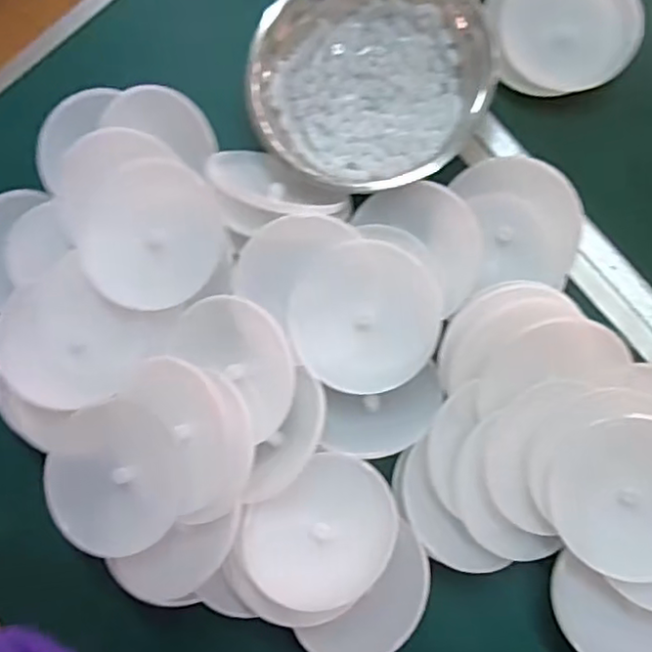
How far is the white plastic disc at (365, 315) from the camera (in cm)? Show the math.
Opposite edges: (363, 237), (363, 395)
Physical span ≈ 12.0 cm
Apparent span = 395 − 237 = 158 px
Focal length ≈ 640 px
Distance from the camera = focal length × physical span / apparent span = 640 × 12.0 / 158 = 48.6 cm
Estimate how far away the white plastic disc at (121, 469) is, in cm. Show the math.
Opposite edges: (112, 400), (112, 558)
Physical span ≈ 11.7 cm
Apparent span = 558 − 400 = 158 px
Distance from the camera = focal length × physical span / apparent span = 640 × 11.7 / 158 = 47.4 cm
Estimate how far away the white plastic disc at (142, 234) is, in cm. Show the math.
Opposite edges: (153, 158), (152, 311)
Physical span ≈ 12.0 cm
Apparent span = √((153 − 152)² + (311 − 158)²) = 153 px
Distance from the camera = focal length × physical span / apparent span = 640 × 12.0 / 153 = 50.2 cm
